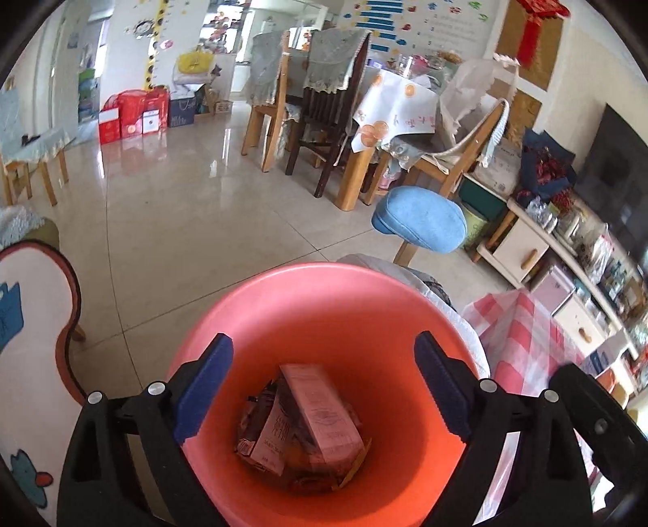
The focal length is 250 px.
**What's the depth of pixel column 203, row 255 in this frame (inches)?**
34.6

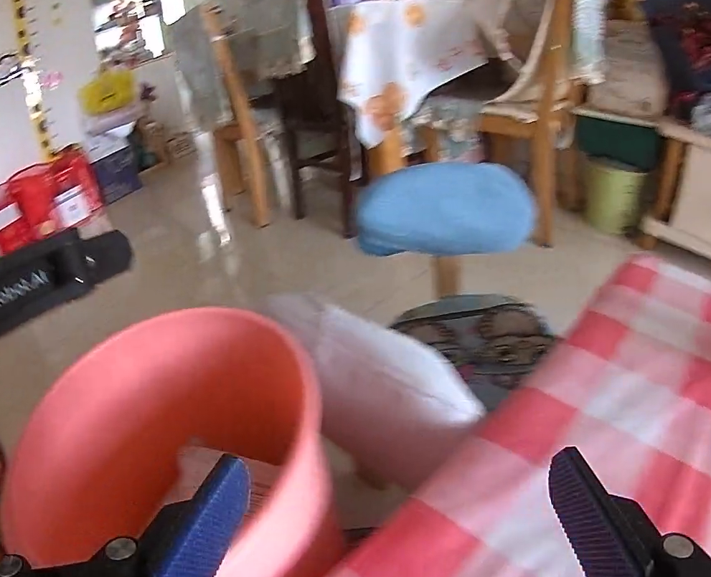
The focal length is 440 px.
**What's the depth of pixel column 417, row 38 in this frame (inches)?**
43.0

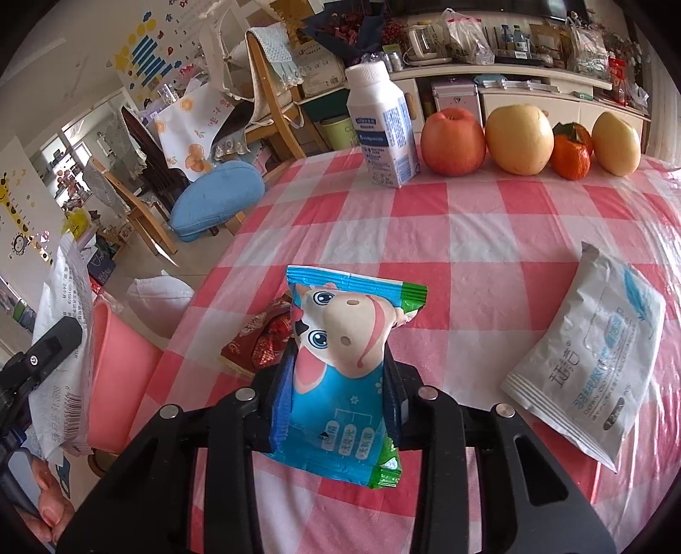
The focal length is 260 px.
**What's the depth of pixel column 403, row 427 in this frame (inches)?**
2.7

